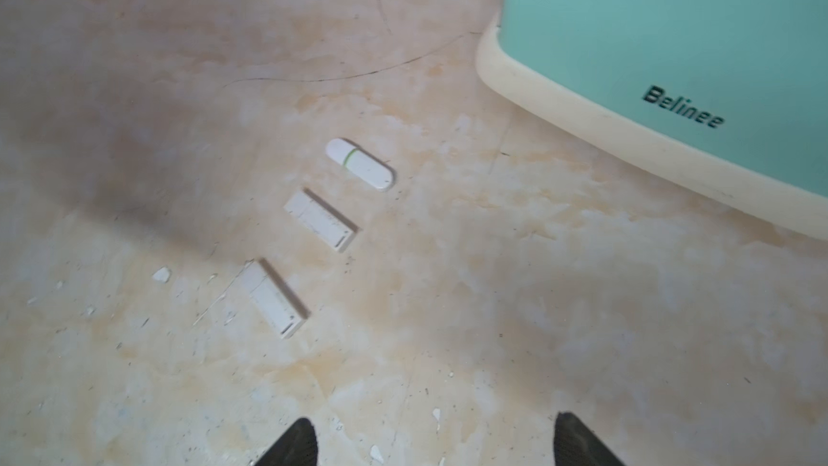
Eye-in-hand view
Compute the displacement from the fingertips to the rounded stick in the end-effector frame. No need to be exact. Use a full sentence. For the tool tip to get to the rounded stick, move it 59 mm to the left, 33 mm up and 190 mm forward.
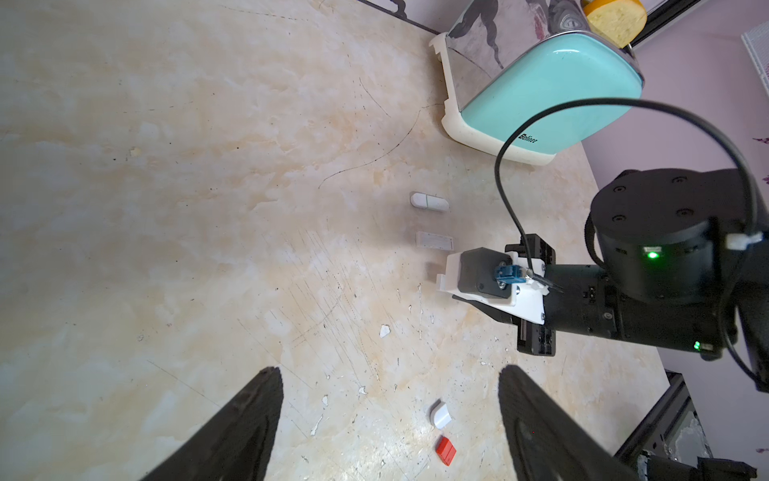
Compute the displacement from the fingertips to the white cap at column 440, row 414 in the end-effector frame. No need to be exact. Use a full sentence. For the tool tip to get to the white cap at column 440, row 414, move it 55 mm to the right, 198 mm down and 107 mm forward.
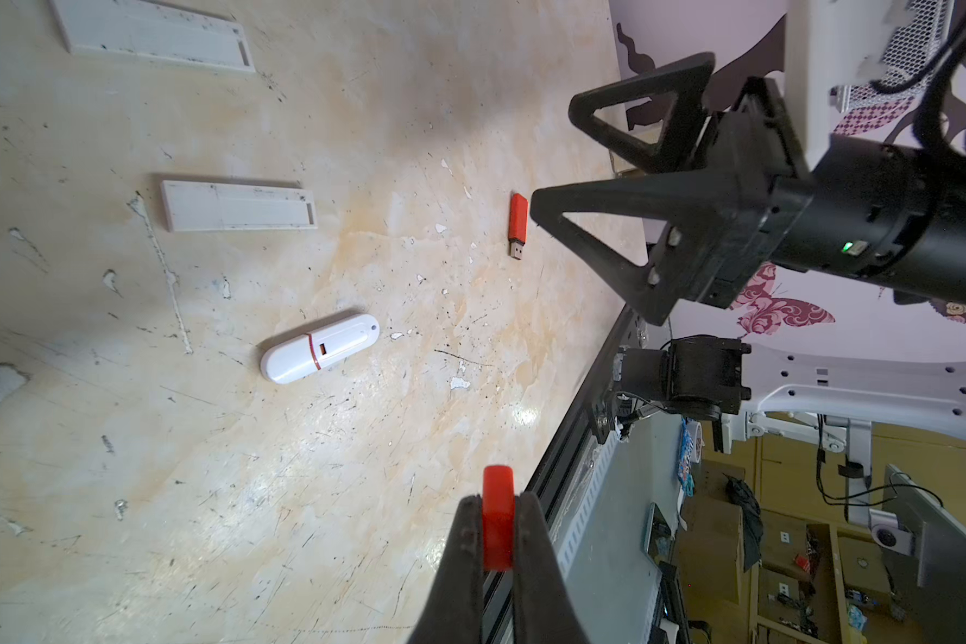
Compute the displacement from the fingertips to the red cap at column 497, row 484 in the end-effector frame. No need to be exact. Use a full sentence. For the tool tip to get to the red cap, move it 1 mm to the right, 7 mm up and 4 mm forward.
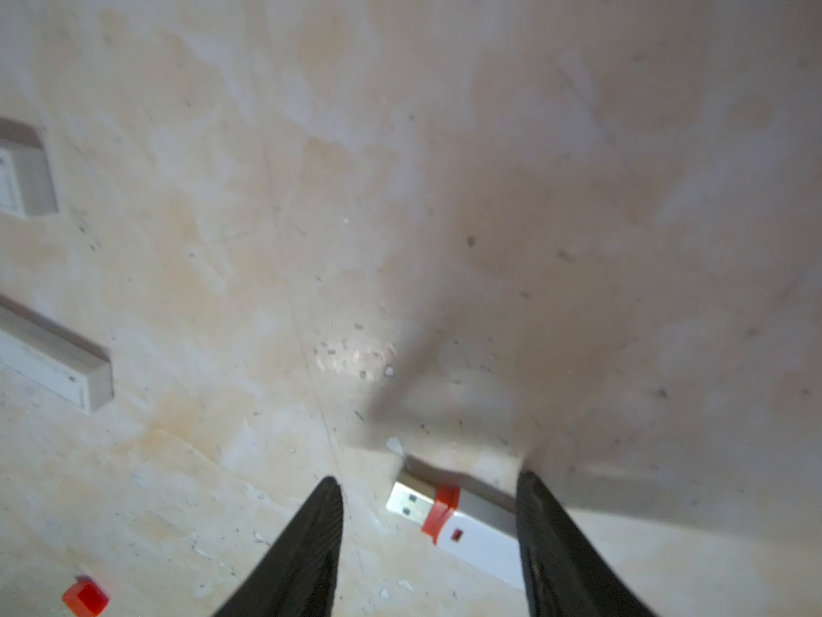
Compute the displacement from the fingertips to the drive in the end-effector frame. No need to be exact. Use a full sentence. For the tool tip to get to the drive, move it 13 mm to the right, 17 mm down and 3 mm forward.
